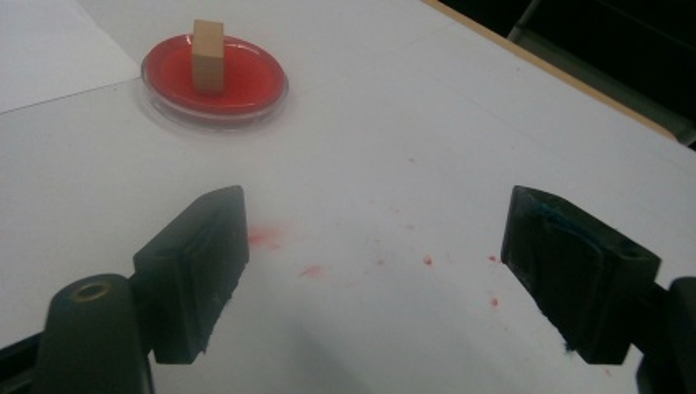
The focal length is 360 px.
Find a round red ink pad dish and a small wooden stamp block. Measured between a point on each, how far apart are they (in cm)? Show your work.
Round red ink pad dish: at (247, 81), depth ~ 20.5 cm
Small wooden stamp block: at (207, 54), depth ~ 17.1 cm
Difference across the image ~ 1.0 cm
Depth difference = 20.5 - 17.1 = 3.4 cm
Straight-line distance = sqrt(difference across the image**2 + depth difference**2) = sqrt(1.0**2 + 3.4**2) = 3.5 cm
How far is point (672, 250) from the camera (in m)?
0.242
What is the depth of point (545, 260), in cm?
8.1
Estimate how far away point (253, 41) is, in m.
0.263
